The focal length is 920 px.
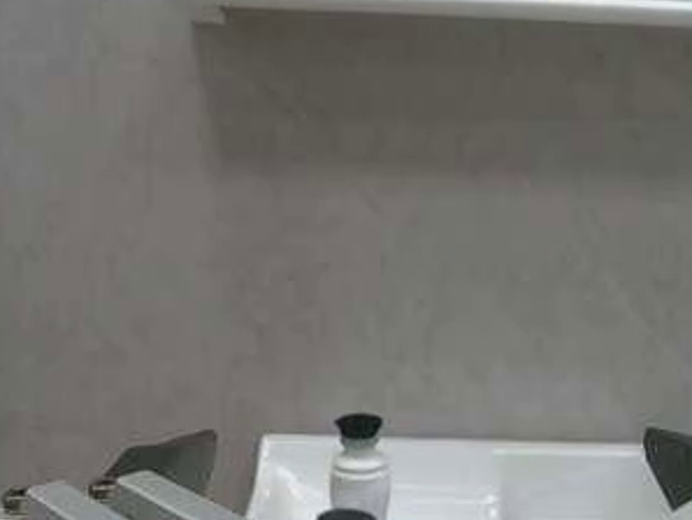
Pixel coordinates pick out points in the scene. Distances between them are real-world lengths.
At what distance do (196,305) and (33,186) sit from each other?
0.585 feet

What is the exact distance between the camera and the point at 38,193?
2.686 ft

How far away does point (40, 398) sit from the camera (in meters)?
0.840

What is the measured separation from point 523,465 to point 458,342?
0.401 ft

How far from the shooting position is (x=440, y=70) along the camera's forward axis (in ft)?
2.611

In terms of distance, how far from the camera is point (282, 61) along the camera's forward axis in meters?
0.799

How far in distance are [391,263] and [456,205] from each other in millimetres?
78

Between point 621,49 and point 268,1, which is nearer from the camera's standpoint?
point 268,1

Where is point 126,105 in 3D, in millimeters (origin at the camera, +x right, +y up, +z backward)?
(-193, 137, -808)

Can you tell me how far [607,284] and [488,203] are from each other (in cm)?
13.1

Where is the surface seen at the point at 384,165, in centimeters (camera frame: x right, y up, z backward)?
(3.4, 8.4, -80.7)

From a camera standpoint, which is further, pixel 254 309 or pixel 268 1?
pixel 254 309

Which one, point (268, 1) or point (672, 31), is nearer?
point (268, 1)

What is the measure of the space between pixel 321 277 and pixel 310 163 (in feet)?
0.335

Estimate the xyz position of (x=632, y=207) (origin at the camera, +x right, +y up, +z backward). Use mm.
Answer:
(258, 47, -806)

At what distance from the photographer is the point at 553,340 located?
2.692 ft

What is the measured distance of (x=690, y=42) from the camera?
78.7cm

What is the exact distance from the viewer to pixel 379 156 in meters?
0.806

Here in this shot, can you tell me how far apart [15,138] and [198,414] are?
296mm

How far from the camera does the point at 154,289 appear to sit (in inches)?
32.48

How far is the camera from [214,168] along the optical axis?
81.1cm
